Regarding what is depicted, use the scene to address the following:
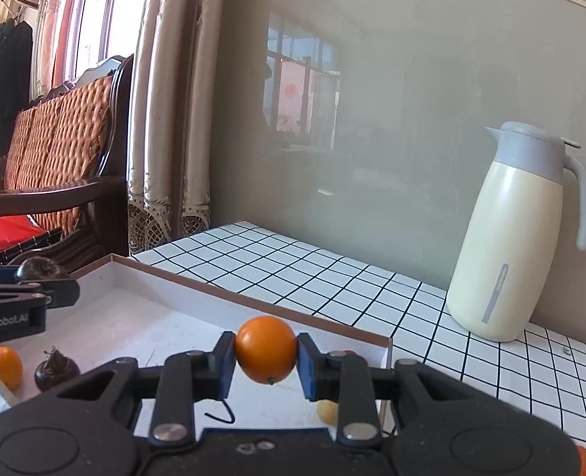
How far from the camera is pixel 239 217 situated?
2.331 ft

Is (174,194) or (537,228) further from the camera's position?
(174,194)

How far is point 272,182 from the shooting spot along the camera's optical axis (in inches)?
25.45

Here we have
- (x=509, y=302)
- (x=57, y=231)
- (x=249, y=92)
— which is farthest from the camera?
(x=57, y=231)

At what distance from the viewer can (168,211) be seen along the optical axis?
66.1 cm

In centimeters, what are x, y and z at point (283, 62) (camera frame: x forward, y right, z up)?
(57.4, -1.2, 35.0)

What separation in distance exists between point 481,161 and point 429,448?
1.627 feet

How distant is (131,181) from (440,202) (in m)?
0.619

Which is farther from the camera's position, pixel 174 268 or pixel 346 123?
pixel 346 123

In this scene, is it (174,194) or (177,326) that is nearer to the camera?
(177,326)

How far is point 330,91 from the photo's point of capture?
54.1 centimetres

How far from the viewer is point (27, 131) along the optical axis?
1.204 meters

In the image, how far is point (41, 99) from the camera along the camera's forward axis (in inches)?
49.25

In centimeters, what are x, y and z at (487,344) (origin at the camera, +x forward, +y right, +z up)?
(34.7, 25.5, -13.1)

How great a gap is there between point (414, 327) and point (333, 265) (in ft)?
0.593

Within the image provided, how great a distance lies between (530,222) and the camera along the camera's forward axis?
304 millimetres

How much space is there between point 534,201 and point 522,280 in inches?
3.75

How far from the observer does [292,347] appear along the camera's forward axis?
129 millimetres

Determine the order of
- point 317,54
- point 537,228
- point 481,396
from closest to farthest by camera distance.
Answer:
point 481,396, point 537,228, point 317,54

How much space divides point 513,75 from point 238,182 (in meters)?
0.582

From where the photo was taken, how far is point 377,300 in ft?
1.410

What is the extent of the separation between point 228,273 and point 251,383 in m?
0.219

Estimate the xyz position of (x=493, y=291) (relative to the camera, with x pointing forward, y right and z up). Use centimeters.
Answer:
(33.7, 24.8, -5.9)
